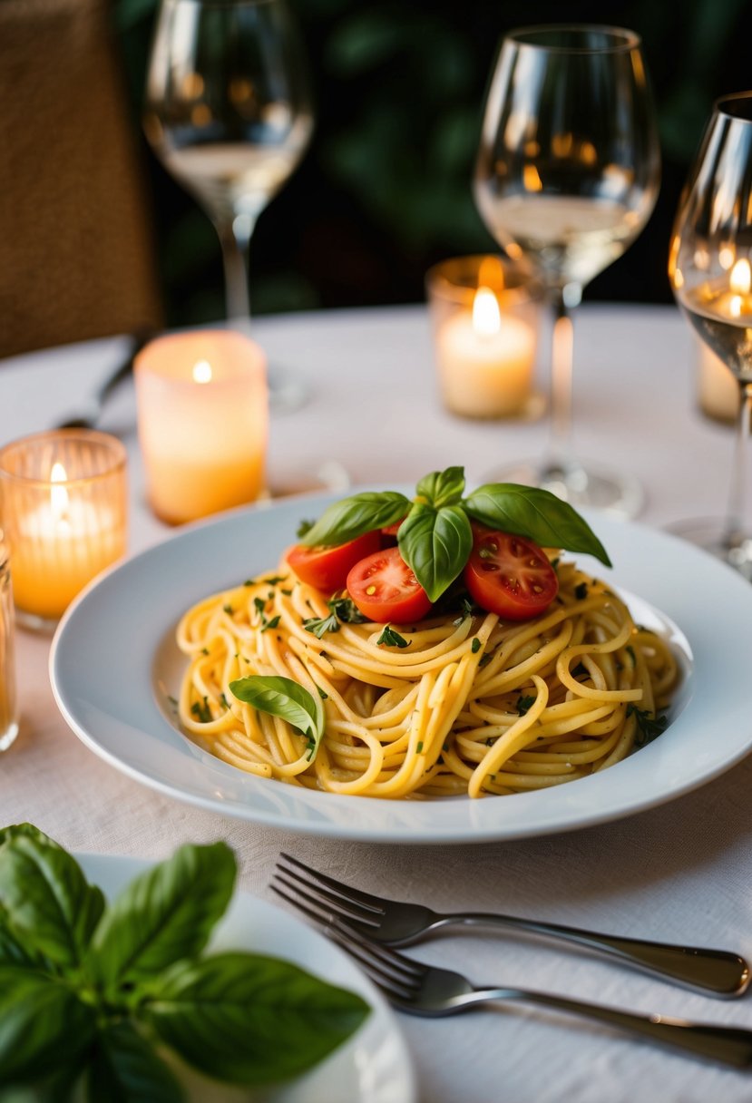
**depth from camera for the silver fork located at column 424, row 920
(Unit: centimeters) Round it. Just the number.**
58

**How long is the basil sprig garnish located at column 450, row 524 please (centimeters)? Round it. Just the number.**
10

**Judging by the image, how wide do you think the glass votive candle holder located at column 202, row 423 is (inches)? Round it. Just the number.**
2

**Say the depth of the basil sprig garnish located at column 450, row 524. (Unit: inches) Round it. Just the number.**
25

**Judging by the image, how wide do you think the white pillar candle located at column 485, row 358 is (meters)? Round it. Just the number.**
0.05

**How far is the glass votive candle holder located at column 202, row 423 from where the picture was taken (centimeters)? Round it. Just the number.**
81

